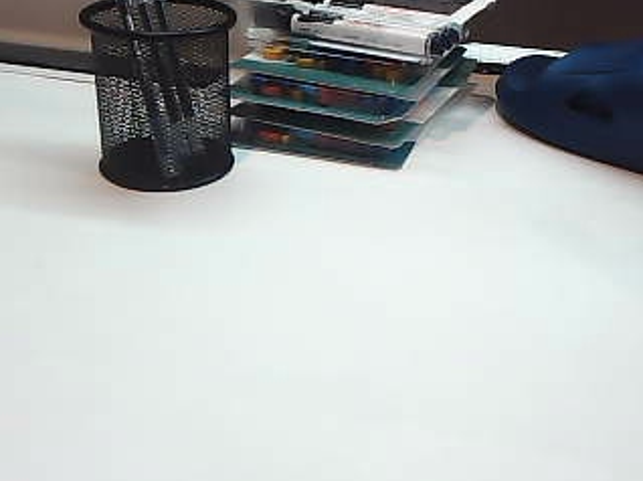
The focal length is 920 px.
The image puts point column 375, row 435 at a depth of 36.7 cm.
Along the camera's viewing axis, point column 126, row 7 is 56.0 cm out.
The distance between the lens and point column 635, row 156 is 58.3 cm.
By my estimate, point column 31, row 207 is 53.6 cm from the camera.
